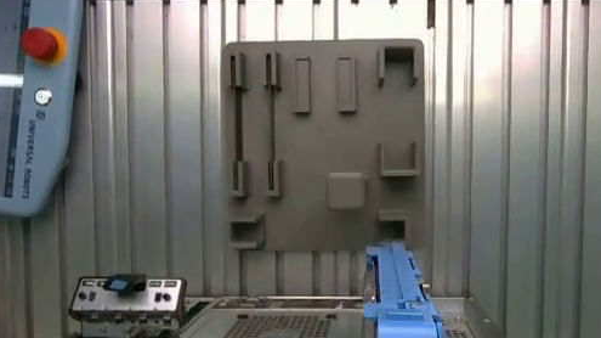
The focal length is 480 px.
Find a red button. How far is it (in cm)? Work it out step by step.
Location: (39, 41)
Endpoints: (40, 28), (40, 60)
Size in the image = 60 - 28 = 32 px
Physical size ≈ 3.0 cm
Distance = focal length × physical size / size in the image = 480 × 3.0 / 32 = 45.0 cm
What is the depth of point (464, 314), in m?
0.488
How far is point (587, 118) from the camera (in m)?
0.500
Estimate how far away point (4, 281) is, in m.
0.523
